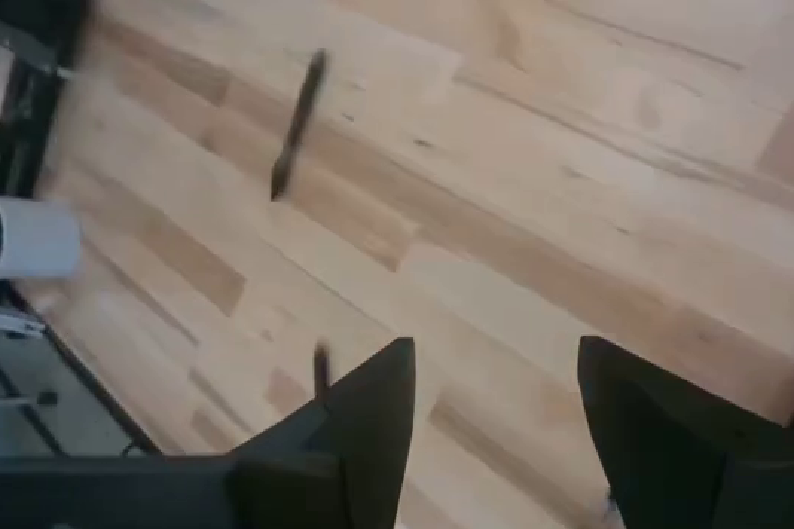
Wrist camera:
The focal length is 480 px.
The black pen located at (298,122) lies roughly 0.404 metres from the fingertips.
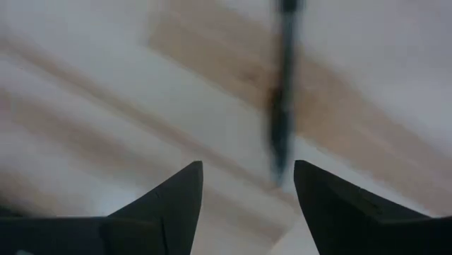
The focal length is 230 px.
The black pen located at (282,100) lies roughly 0.047 metres from the fingertips.
